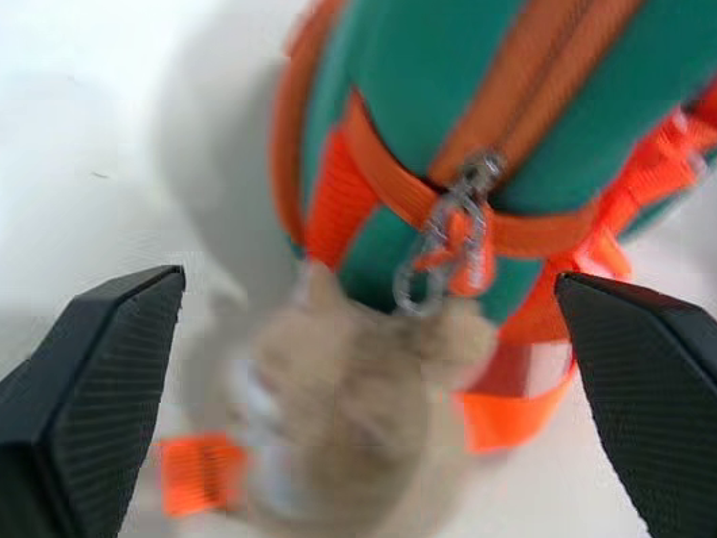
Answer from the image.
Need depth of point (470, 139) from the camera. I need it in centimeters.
9.7

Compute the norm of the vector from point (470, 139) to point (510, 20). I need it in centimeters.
2.1

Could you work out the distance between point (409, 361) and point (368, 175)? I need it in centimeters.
3.8

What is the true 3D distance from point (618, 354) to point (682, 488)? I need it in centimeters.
2.1

